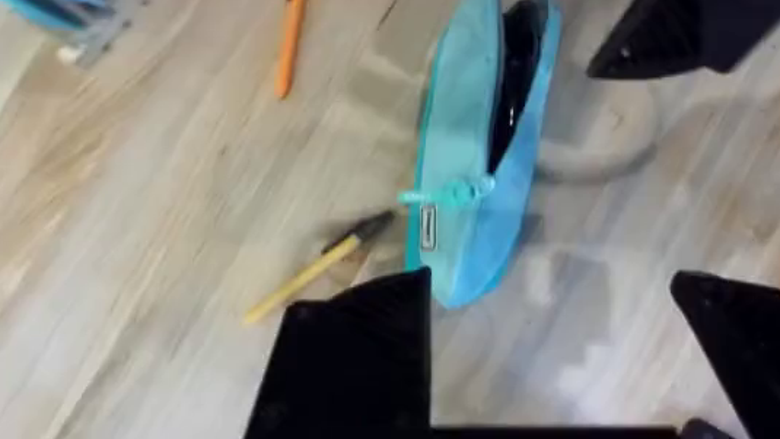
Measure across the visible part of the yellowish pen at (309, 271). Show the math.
Actual size ~ 14.4 cm
Edge pixels: (244, 320), (390, 212)
Size in pixels = sqrt((390 - 244)**2 + (320 - 212)**2) = 182 px
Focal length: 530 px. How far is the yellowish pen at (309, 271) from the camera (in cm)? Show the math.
Depth = focal length * actual size / size in pixels = 530 * 14.4 / 182 = 41.9 cm
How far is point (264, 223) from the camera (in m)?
0.43
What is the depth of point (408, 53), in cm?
43.8
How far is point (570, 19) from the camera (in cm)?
44.1
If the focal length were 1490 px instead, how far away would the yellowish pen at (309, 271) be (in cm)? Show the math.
Depth = focal length * actual size / size in pixels = 1490 * 14.4 / 182 = 117.9 cm
